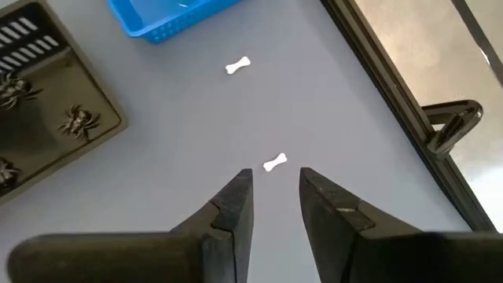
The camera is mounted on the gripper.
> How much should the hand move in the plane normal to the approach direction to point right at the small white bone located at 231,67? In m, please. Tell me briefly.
You'd move 0.031 meters left and 0.036 meters up.
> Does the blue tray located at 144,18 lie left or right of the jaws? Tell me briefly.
Going by the photo, left.
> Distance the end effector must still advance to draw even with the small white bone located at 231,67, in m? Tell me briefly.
Something like 0.169 meters.
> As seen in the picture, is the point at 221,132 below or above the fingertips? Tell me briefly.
The point at 221,132 appears above the fingertips in the picture.
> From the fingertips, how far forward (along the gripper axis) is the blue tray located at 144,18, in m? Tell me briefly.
Approximately 0.171 meters.
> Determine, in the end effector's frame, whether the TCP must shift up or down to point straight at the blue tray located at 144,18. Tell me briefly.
Move the gripper up.
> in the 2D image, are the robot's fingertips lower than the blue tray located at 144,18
Yes.
